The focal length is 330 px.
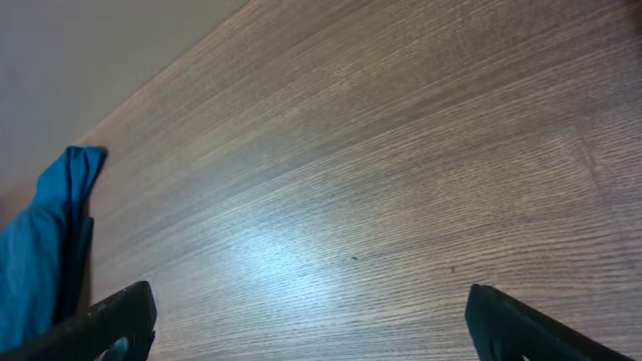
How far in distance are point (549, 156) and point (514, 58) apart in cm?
7.8

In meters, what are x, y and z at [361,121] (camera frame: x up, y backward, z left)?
(0.052, -0.294, -0.039)

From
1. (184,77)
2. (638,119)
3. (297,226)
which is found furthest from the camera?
(184,77)

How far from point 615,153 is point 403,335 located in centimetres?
18.6

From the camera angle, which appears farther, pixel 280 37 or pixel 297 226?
pixel 280 37

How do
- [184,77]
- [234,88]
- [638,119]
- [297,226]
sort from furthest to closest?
1. [184,77]
2. [234,88]
3. [297,226]
4. [638,119]

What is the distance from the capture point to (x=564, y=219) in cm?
20.8

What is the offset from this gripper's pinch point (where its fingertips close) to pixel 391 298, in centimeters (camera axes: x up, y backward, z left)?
(-5.8, -16.0, -5.8)

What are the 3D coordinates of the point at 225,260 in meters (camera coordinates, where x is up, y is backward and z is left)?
(-0.087, -0.349, 0.100)

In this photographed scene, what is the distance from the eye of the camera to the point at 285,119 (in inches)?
13.37

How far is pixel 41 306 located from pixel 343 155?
50.3 centimetres

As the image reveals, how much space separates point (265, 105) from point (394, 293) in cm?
23.2

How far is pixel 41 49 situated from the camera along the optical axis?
39.7 cm

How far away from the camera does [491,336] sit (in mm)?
83

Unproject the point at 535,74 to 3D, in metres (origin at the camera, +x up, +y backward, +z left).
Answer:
(0.075, -0.230, -0.155)

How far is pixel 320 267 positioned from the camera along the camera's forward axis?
29.0cm

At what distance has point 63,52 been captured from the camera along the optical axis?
0.408m

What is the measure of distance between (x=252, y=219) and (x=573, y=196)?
0.270 metres

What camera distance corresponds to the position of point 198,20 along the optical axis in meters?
0.412

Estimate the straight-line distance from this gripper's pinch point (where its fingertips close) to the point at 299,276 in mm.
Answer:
213

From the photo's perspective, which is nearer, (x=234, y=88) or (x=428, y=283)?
(x=428, y=283)

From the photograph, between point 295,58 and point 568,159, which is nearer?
point 568,159

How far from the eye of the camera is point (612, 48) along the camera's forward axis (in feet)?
0.690

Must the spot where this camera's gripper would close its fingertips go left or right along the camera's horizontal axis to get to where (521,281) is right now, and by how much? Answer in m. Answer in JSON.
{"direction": "right", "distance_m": 0.135}

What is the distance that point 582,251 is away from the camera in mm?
201

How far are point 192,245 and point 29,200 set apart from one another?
0.507m

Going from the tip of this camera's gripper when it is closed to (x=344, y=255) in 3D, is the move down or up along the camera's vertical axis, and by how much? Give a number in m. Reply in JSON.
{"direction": "down", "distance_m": 0.031}
